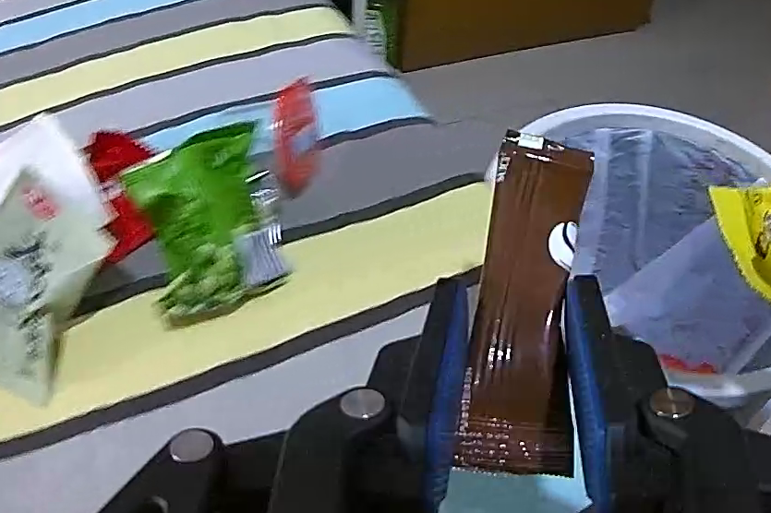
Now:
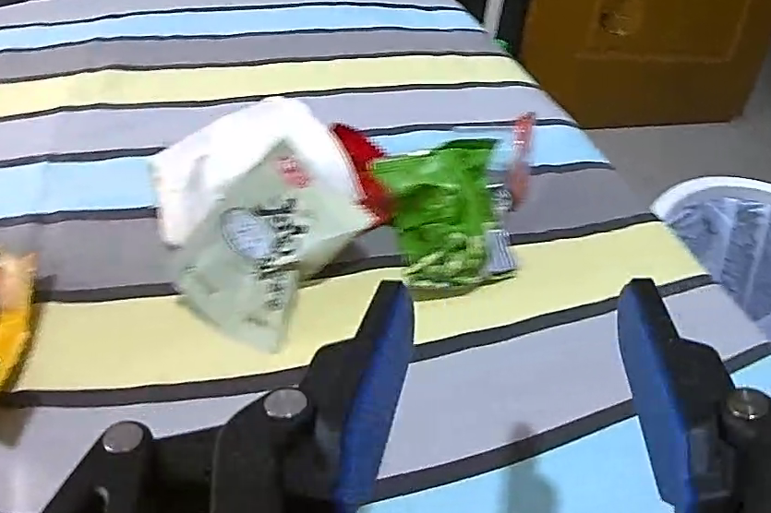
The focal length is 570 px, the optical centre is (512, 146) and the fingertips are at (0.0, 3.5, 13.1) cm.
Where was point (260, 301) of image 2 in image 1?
[23, 353]
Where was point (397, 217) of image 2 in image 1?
[158, 231]
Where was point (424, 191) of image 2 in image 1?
[166, 201]
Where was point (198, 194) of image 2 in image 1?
out of view
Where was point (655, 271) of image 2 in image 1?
[460, 254]
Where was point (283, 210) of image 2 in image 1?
[35, 248]
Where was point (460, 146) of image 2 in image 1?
[208, 138]
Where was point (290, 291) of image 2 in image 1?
[48, 337]
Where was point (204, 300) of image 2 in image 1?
out of view
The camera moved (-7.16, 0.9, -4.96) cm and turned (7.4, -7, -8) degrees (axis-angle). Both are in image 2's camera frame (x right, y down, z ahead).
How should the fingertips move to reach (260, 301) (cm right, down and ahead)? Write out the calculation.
Match in image 1: (23, 353)
Lens distortion: too large to triangulate
Depth ≈ 20.0 cm
Right of the camera ≈ -9.8 cm
Down from the camera ≈ 6.0 cm
Offset = (right, down, depth) − fingertips = (-9.8, 6.0, 20.0) − (0.0, 3.5, 13.1) = (-9.8, 2.5, 6.9) cm
Between the fingers? no
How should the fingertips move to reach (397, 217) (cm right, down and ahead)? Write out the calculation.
Match in image 1: (158, 231)
Lens distortion: too large to triangulate
Depth ≈ 26.1 cm
Right of the camera = (x − centre x) × depth ÷ focal length = (397 − 512) × 26.1 ÷ 570 = -5.3 cm
Down from the camera = (y − centre y) × depth ÷ focal length = (217 − 146) × 26.1 ÷ 570 = 3.3 cm
Offset = (right, down, depth) − fingertips = (-5.3, 3.3, 26.1) − (0.0, 3.5, 13.1) = (-5.3, -0.2, 13.0) cm
Between the fingers? no
